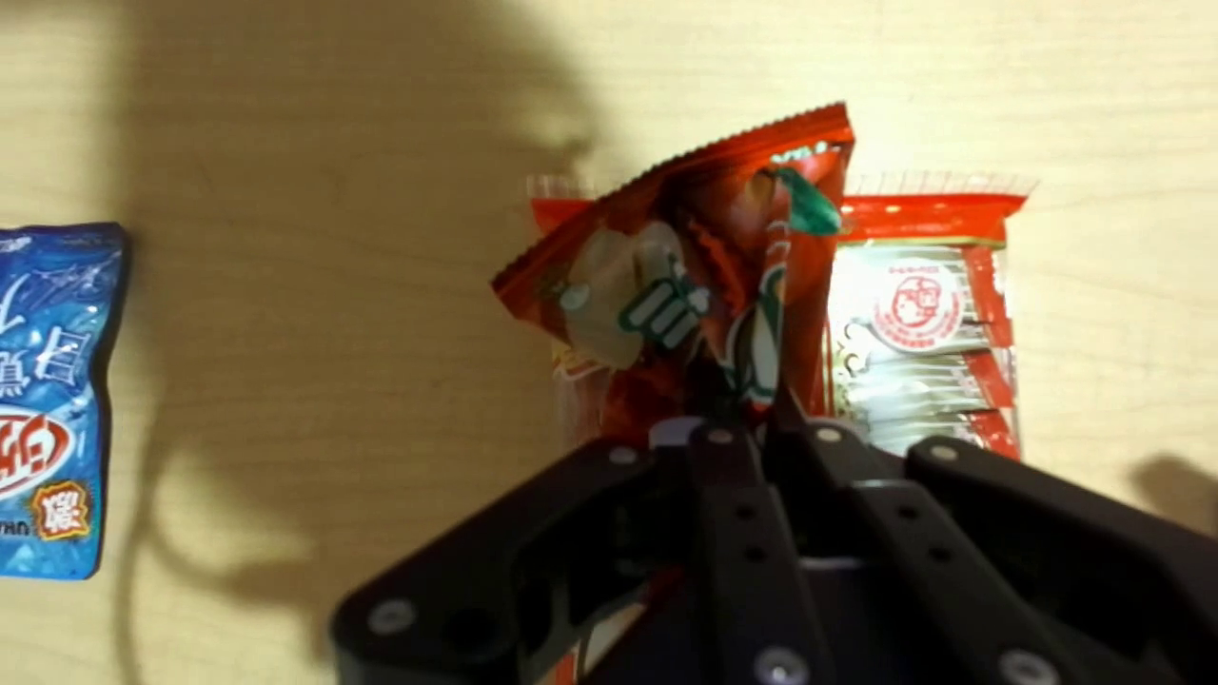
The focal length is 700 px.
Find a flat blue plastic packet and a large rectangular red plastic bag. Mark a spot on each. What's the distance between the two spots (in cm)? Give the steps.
Flat blue plastic packet: pixel (50, 399), depth: about 23.2 cm
Large rectangular red plastic bag: pixel (917, 365), depth: about 19.7 cm
Gap across the image: about 27.3 cm
Depth gap = 23.2 - 19.7 = 3.5 cm
Distance = sqrt(gap across the image^2 + depth gap^2) = sqrt(27.3^2 + 3.5^2) = 27.5 cm
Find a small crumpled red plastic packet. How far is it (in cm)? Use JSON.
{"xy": [680, 266], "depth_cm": 15.2}
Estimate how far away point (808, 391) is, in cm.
15.5
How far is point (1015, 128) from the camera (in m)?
0.23
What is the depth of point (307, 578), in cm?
23.0
